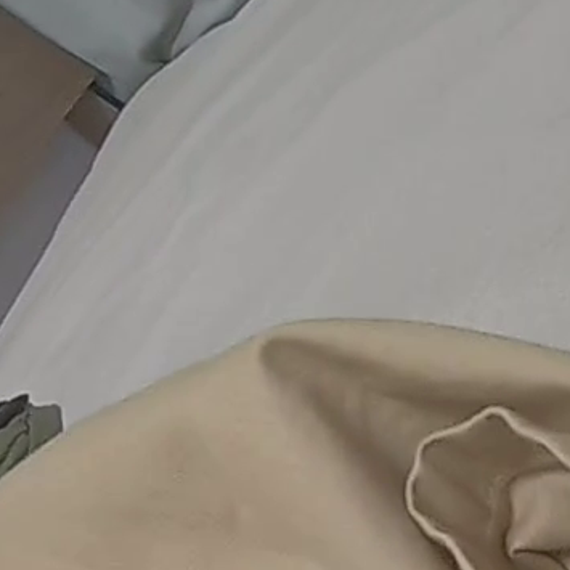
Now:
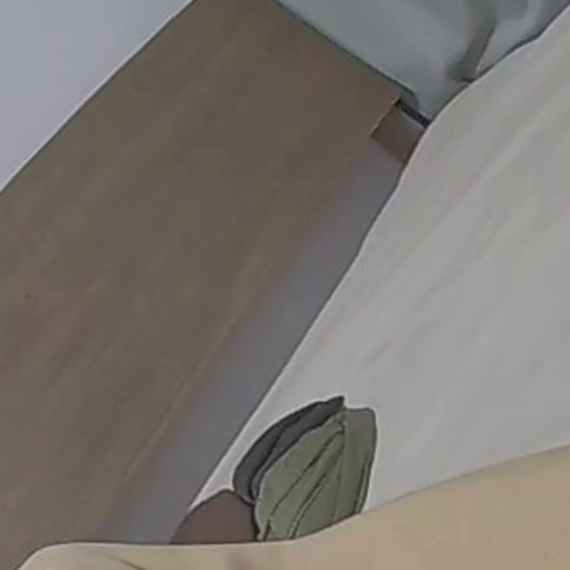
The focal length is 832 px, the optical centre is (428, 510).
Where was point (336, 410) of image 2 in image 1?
[20, 408]
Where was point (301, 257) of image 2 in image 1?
out of view
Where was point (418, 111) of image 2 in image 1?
[112, 95]
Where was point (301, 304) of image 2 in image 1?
out of view
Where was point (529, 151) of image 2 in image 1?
[214, 133]
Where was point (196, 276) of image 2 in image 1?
out of view
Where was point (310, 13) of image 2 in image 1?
out of view
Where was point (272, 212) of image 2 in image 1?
out of view
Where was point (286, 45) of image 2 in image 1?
out of view
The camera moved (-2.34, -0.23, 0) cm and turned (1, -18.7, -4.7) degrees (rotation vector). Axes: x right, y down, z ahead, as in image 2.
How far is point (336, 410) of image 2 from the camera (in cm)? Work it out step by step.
Match in image 1: (20, 408)
Lens distortion: too large to triangulate
Depth by eye ~ 67.2 cm
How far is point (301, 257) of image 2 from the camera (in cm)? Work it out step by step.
Match in image 1: out of view, so can't triangulate
Depth by eye ~ 129.7 cm
